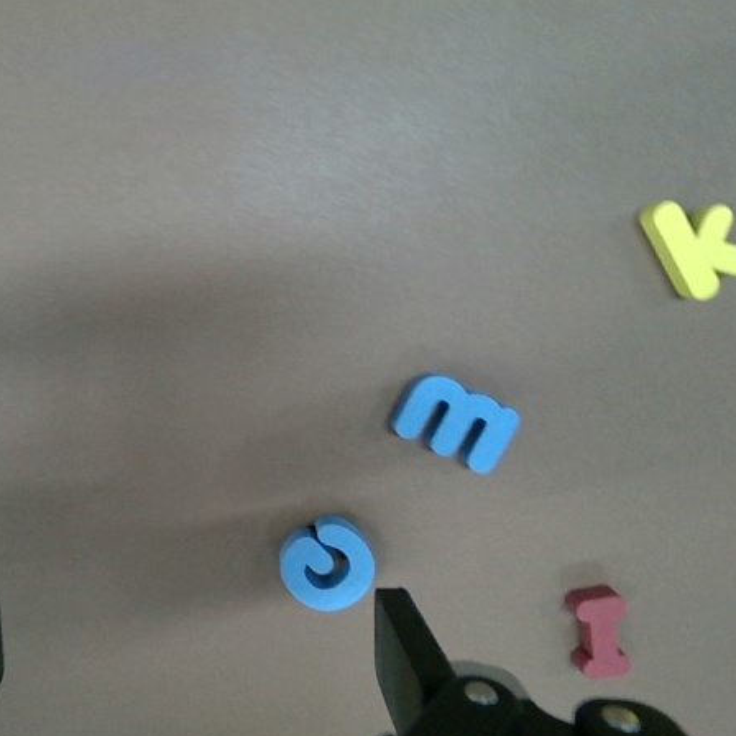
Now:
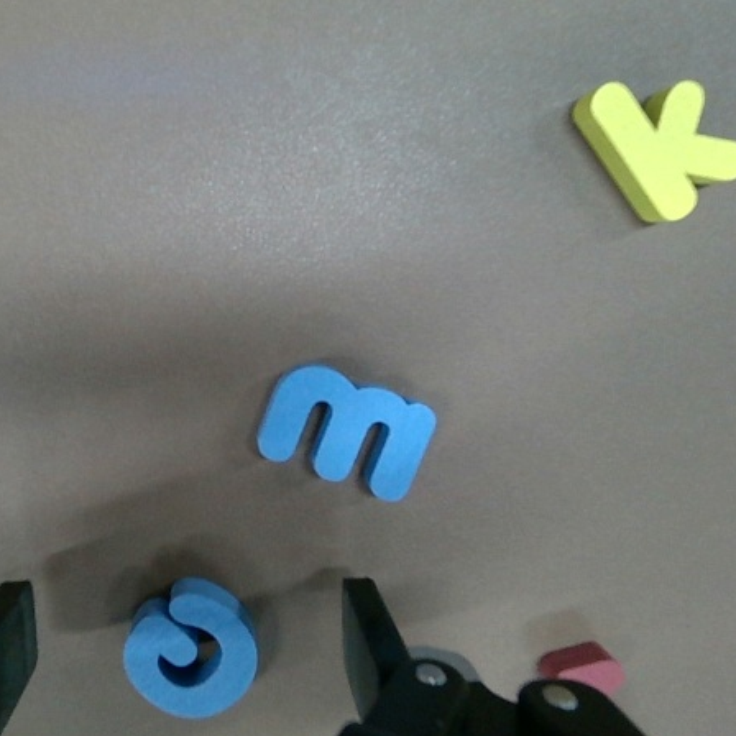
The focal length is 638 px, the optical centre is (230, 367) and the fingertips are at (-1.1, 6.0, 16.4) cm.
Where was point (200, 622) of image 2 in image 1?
[338, 544]
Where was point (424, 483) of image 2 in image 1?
[504, 464]
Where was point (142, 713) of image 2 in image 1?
[287, 607]
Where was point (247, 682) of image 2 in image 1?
[366, 586]
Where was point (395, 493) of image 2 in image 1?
[482, 468]
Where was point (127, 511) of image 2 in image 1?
[293, 464]
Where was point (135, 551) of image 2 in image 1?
[292, 492]
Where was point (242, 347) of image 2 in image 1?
[383, 354]
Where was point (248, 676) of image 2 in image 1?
[367, 582]
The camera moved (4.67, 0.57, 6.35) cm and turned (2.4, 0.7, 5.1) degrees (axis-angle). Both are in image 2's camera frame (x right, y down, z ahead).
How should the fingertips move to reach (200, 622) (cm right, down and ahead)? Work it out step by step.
Match in image 1: (338, 544)
Lens distortion: small
With the camera's turn undone = (338, 544) rotated by (-2.4, -0.7, -5.1) degrees = (348, 563)
Disparity in x = 348 - 200 = 148 px
Pixels from centre = 348 - 230 = 118 px
Depth = (focal length * move right - pixels from centre * move ahead) / disparity = (638 * 4.67 - 118 * 6.35) / 148 = (2979.46 - 749.3) / 148 = 2230.16 / 148 = 15.1 cm
Right of the camera = (x - centre x) * depth / focal length = (200 - 230) * 15.1 / 638 = -0.7 cm
Down from the camera = (y - centre y) * depth / focal length = (622 - 367) * 15.1 / 638 = 6.0 cm
Offset = (right, down, depth) - fingertips = (-0.7, 6.0, 15.1) - (-1.1, 6.0, 16.4) = (0.4, 0.0, -1.3) cm
Is that point where the fingertips would close? yes
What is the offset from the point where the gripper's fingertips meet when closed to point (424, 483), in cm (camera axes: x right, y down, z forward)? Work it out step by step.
Match in image 1: (504, 464)
Lens distortion: small
With the camera's turn undone = (504, 464) rotated by (-2.4, -0.7, -5.1) degrees = (505, 466)
Disparity in x = 505 - 424 = 81 px
Pixels from centre = 505 - 230 = 275 px
Depth = (focal length * move right - pixels from centre * move ahead) / disparity = (638 * 4.67 - 275 * 6.35) / 81 = (2979.46 - 1746.25) / 81 = 1233.21 / 81 = 15.2 cm
Right of the camera = (x - centre x) * depth / focal length = (424 - 230) * 15.2 / 638 = 4.6 cm
Down from the camera = (y - centre y) * depth / focal length = (483 - 367) * 15.2 / 638 = 2.8 cm
Offset = (right, down, depth) - fingertips = (4.6, 2.8, 15.2) - (-1.1, 6.0, 16.4) = (5.7, -3.2, -1.2) cm
Is that point where the fingertips would close? no
